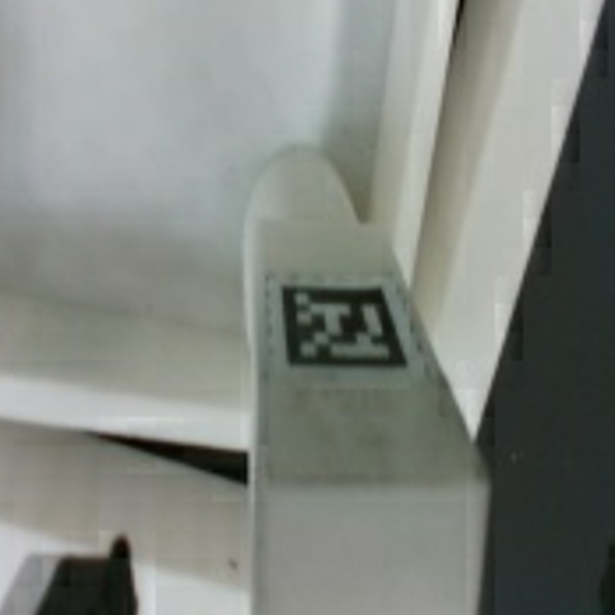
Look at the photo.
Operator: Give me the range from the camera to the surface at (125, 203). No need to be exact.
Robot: 6 in
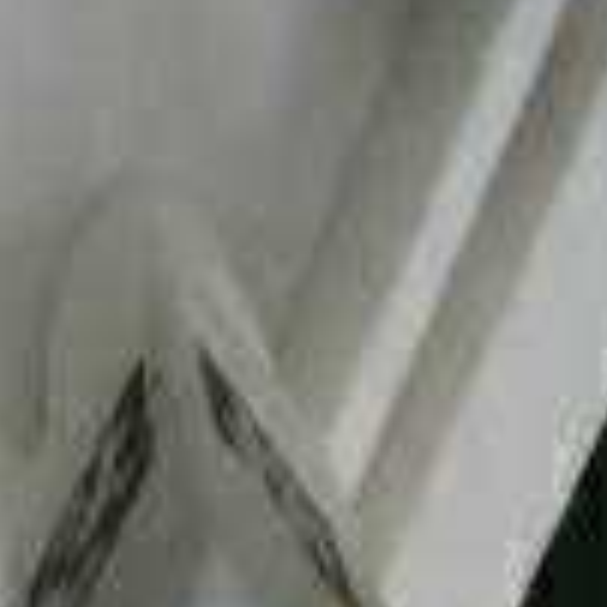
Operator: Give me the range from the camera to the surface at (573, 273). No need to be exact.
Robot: 6 in
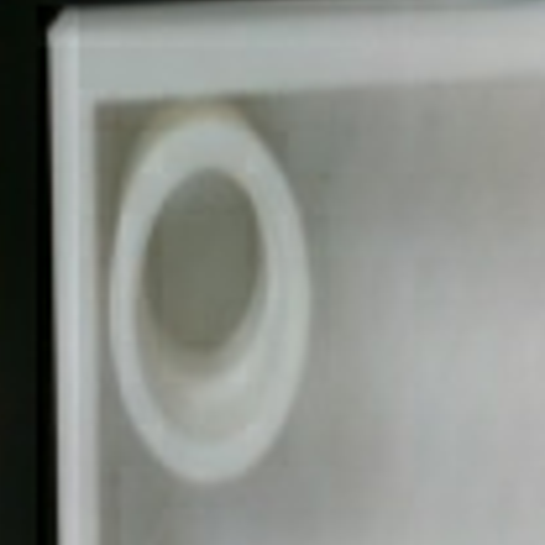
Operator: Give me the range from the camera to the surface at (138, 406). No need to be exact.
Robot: 5 in
